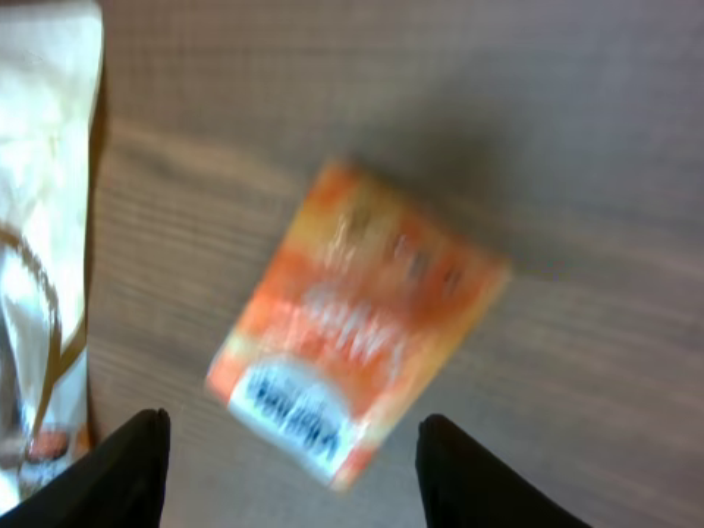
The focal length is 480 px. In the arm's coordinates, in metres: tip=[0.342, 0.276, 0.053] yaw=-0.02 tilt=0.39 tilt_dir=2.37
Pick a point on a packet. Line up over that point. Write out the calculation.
Packet: at (377, 291)
Spot straight below the gripper: (332, 373)
Error right in the image ~ 0.011 m
Error up in the image ~ 0.022 m
Image right, in the arm's axes = (cos(yaw), sin(yaw)) = (cos(-0.02), sin(-0.02)) = (1.000, -0.020)
Image up, in the arm's axes = (-sin(yaw), cos(yaw)) = (0.020, 1.000)
Move = error right * image right + error up * image up = 0.011 * (1.000, -0.020) + 0.022 * (0.020, 1.000) = (0.011, 0.022) m
Target = tip + move = (0.342, 0.276) + (0.011, 0.022) = (0.353, 0.298) m
Length of the move = sqrt(0.011**2 + 0.022**2) = 0.025 m
Lined up to begin with (within 0.02 m)? 0.025 >= 0.02, so no
